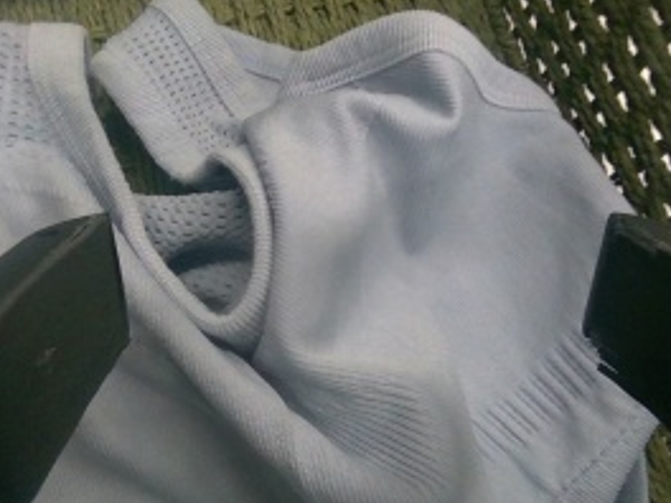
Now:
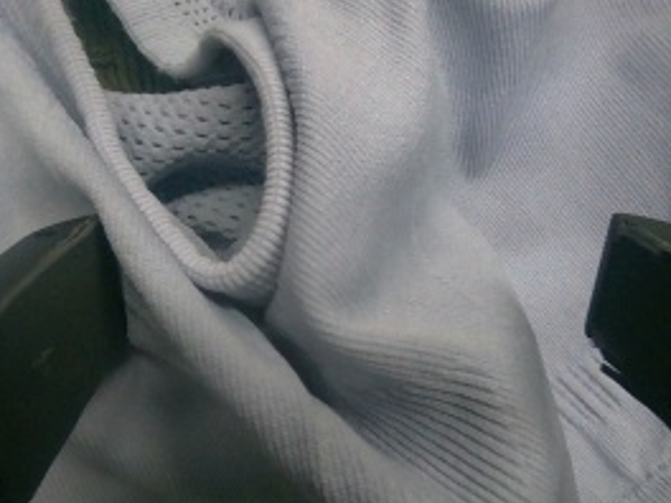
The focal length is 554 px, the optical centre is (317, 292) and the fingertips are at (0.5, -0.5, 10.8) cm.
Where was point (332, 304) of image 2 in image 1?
[302, 341]
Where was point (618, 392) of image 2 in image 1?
[537, 420]
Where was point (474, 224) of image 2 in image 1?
[412, 288]
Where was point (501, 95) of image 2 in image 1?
[427, 193]
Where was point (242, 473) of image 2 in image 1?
[237, 483]
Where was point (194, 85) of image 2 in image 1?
[199, 190]
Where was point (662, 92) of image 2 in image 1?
[547, 189]
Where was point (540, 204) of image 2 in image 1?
[464, 272]
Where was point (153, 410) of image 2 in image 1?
[165, 432]
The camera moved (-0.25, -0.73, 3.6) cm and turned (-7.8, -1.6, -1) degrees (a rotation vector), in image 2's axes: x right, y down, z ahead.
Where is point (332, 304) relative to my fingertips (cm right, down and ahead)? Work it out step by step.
In image 1: (302, 341)
Lens distortion: small
With the camera's turn undone = (302, 341) rotated by (7.8, 1.6, 1) degrees = (317, 265)
Parallax in y = 265 - 304 = -39 px
Pixels from centre = 265 - 292 = -27 px
Depth = (focal length · move down - pixels from centre · move ahead) / parallax = (554 · (-0.73) - (-27) · 3.6) / (-39) = (-404.42 - (-97.2)) / (-39) = -307.22 / (-39) = 7.9 cm
Right of the camera = (x - centre x) · depth / focal length = (332 - 317) · 7.9 / 554 = 0.2 cm
Down from the camera = (y - centre y) · depth / focal length = (304 - 292) · 7.9 / 554 = 0.2 cm
Offset = (right, down, depth) - fingertips = (0.2, 0.2, 7.9) - (0.5, -0.5, 10.8) = (-0.3, 0.7, -2.9) cm
Between the fingers? maybe
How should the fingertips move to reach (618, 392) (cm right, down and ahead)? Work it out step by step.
In image 1: (537, 420)
Lens distortion: small
With the camera's turn undone = (537, 420) rotated by (7.8, 1.6, 1) degrees = (548, 347)
Parallax in x = 548 - 618 = -70 px
Pixels from centre = 548 - 317 = 231 px
Depth = (focal length · move right - pixels from centre · move ahead) / parallax = (554 · (-0.25) - 231 · 3.6) / (-70) = (-138.5 - 831.6) / (-70) = -970.1 / (-70) = 13.9 cm
Right of the camera = (x - centre x) · depth / focal length = (618 - 317) · 13.9 / 554 = 7.6 cm
Down from the camera = (y - centre y) · depth / focal length = (392 - 292) · 13.9 / 554 = 2.5 cm
Offset = (right, down, depth) - fingertips = (7.6, 2.5, 13.9) - (0.5, -0.5, 10.8) = (7.1, 3.0, 3.1) cm
Between the fingers? no
